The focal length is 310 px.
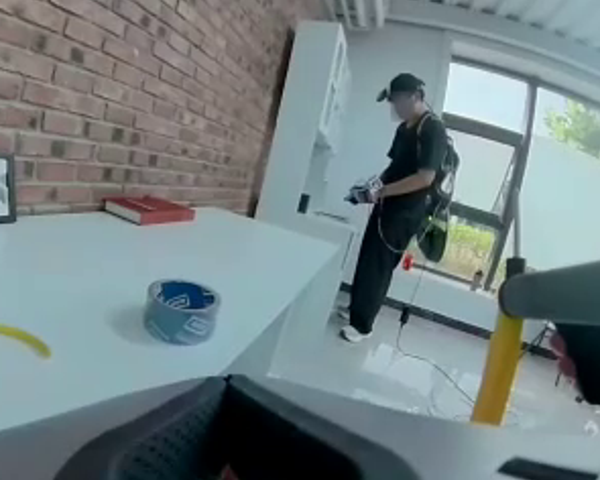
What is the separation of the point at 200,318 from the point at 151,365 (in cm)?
7.5

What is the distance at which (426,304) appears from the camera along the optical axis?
2.822 meters

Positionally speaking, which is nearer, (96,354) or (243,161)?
(96,354)

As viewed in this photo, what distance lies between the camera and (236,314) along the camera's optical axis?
0.436 m

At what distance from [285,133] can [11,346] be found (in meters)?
1.678

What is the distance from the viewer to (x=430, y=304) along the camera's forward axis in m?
2.817

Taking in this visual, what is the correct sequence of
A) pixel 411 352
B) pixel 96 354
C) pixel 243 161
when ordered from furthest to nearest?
pixel 411 352 → pixel 243 161 → pixel 96 354

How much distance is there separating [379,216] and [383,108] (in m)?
1.359

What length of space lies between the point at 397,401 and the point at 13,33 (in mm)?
1996

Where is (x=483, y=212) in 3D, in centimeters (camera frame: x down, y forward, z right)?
(-25.6, 294.4, 180.9)

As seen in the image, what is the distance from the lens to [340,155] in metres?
2.816

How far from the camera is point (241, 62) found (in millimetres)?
1252

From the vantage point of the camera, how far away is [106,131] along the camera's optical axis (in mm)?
690

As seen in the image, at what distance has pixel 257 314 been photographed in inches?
18.06

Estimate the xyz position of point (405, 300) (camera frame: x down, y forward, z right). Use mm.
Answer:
(548, 2855, 984)

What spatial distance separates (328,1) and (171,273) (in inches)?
106.34

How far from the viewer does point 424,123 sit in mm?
1688

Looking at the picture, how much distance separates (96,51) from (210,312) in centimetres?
71.8

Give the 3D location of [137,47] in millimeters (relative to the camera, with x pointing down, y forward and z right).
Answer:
(-550, 693, -432)

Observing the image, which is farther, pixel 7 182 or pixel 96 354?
pixel 7 182

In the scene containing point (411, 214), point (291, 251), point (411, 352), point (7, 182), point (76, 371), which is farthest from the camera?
point (411, 352)

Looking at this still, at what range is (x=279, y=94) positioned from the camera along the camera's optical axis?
5.866 ft

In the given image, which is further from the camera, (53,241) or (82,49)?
(82,49)
